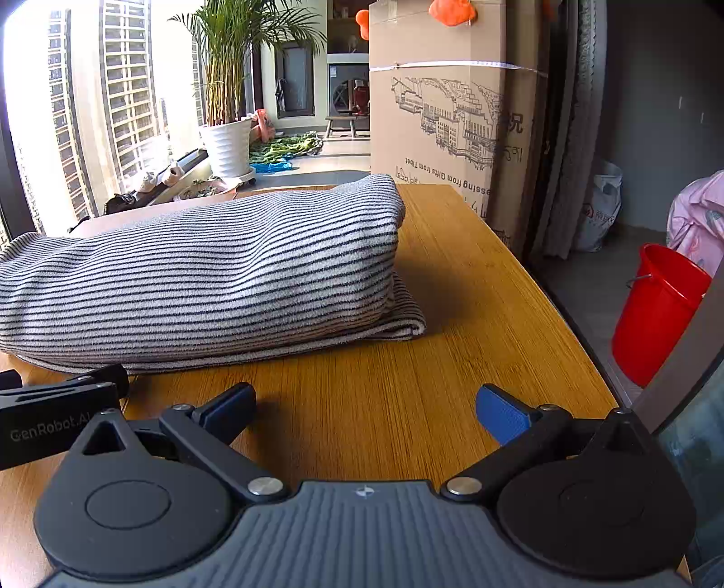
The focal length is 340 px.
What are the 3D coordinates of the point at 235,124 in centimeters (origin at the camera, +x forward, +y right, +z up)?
(161.1, -73.3, 103.7)

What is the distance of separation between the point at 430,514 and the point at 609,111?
1.778m

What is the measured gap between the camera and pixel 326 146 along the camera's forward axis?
281.3 cm

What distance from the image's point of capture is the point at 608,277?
1.123 meters

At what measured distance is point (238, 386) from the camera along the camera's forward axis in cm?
12.2

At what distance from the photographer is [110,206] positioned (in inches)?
40.56

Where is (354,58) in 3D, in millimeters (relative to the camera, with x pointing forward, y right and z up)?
(2983, -114, 2749)

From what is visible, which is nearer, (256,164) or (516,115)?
(516,115)

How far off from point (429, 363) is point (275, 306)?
82 millimetres

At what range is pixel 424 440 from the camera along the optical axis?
0.136 metres

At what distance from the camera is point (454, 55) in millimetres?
502

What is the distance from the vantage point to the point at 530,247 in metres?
1.098

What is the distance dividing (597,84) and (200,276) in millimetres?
1306

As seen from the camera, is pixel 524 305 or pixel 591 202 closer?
pixel 524 305

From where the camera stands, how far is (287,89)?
316.4 cm

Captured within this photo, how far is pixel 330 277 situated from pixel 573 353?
148mm

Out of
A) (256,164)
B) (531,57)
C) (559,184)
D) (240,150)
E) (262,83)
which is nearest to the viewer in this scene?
(531,57)

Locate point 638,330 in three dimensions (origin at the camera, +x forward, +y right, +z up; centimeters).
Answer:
(69.9, 74.5, -6.1)

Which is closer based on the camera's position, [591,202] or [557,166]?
[557,166]

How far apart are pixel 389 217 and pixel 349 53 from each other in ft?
13.579

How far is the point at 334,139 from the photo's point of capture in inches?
120.00

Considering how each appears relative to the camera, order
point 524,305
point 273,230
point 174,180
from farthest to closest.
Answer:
1. point 174,180
2. point 524,305
3. point 273,230

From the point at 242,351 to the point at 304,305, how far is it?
0.042m
